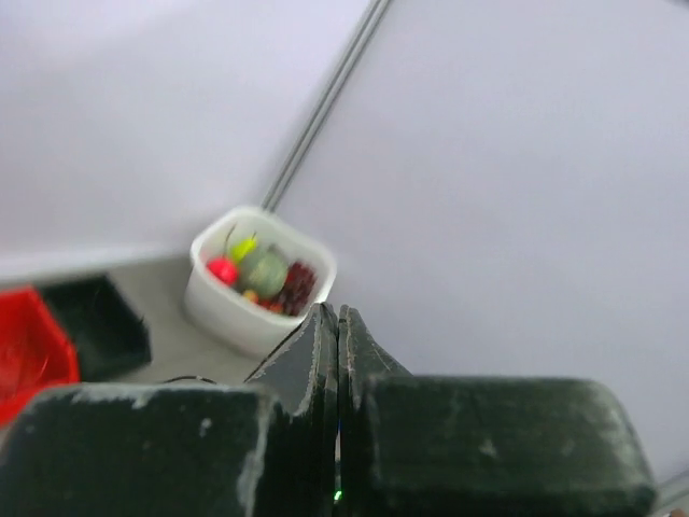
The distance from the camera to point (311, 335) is 4.2 in.
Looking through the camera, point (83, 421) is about 1.2 in away.
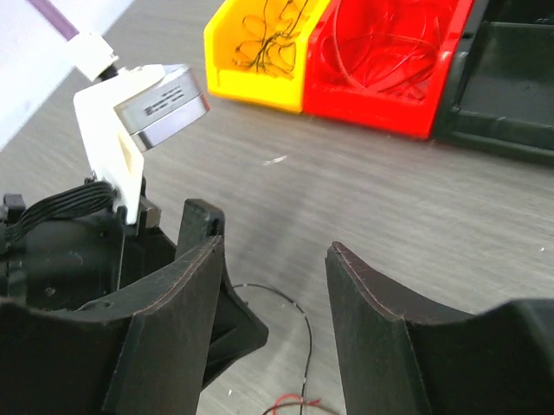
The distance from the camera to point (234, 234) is 12.7 in.
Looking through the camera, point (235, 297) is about 7.2 in away.
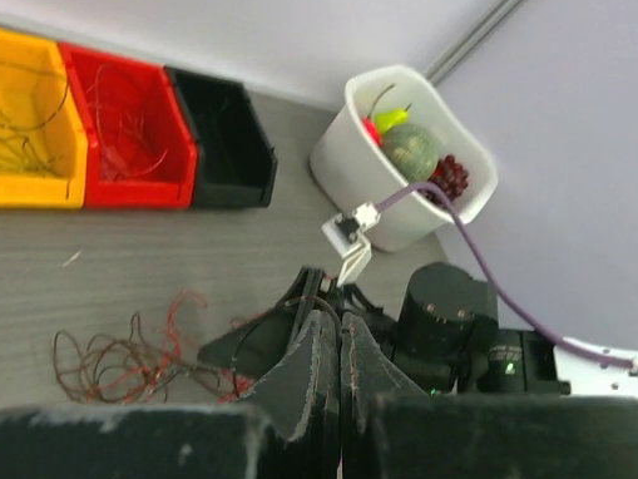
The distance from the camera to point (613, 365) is 14.4 in.
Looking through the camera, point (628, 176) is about 30.3 in away.
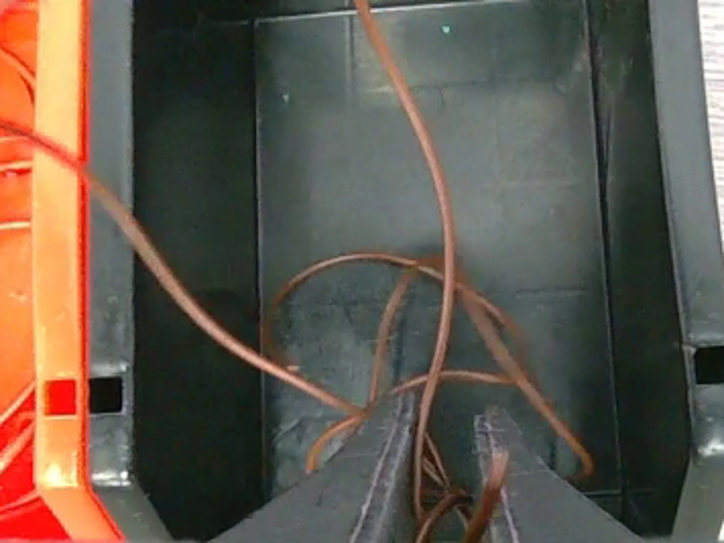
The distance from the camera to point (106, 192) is 6.2 in.
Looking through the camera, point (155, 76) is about 6.8 in away.
